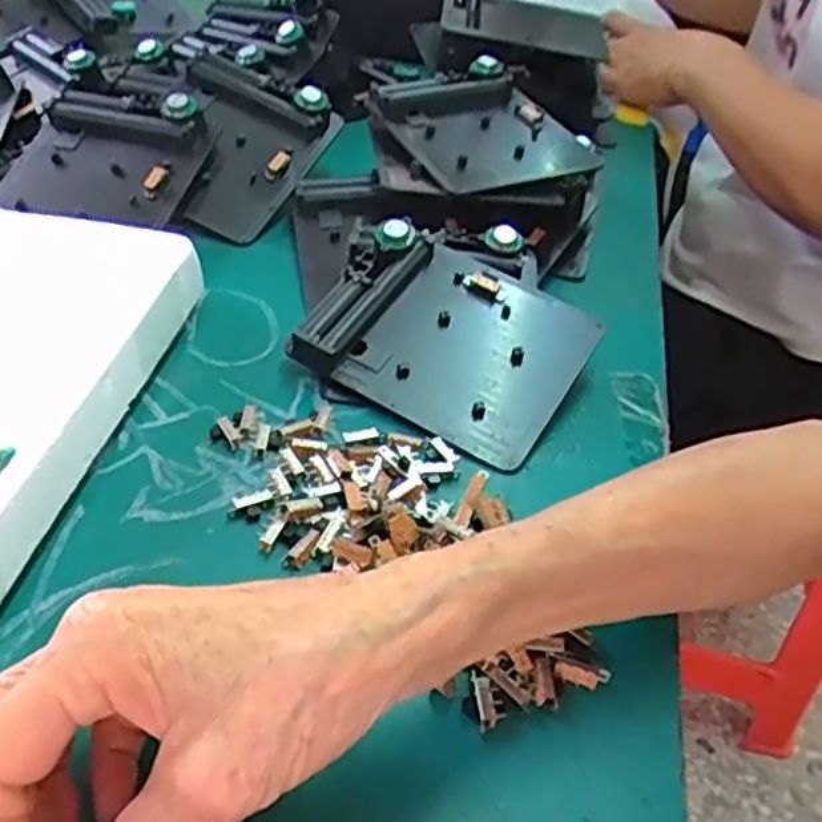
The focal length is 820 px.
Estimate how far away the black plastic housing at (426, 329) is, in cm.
41.9
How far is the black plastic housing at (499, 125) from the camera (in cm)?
52.9
